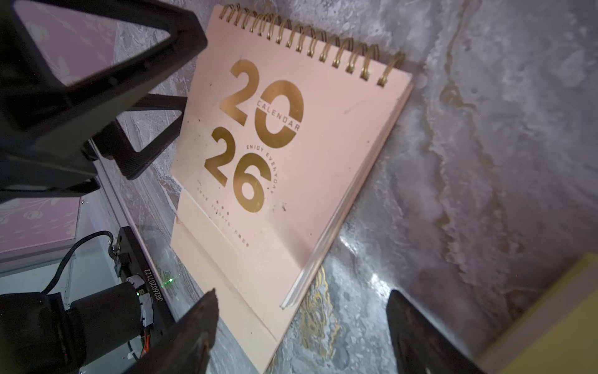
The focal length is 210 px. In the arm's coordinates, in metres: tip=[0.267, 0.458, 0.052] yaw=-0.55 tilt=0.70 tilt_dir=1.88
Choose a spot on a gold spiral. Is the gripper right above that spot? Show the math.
Gold spiral: pixel (258, 26)
Spot straight below the gripper: (333, 271)
Error right in the picture ~ -0.046 m
Error up in the picture ~ 0.143 m
Picture right, in the arm's axes = (cos(yaw), sin(yaw)) = (cos(-0.55), sin(-0.55)) = (0.853, -0.523)
Picture up, in the arm's axes = (-sin(yaw), cos(yaw)) = (0.523, 0.853)
Move = error right * picture right + error up * picture up = -0.046 * (0.853, -0.523) + 0.143 * (0.523, 0.853) = (0.036, 0.146) m
New position = tip + move = (0.267, 0.458) + (0.036, 0.146) = (0.303, 0.604) m
Length of the move = sqrt(0.036**2 + 0.146**2) = 0.150 m
Lined up (within 0.02 m)? 0.150 >= 0.02, so no
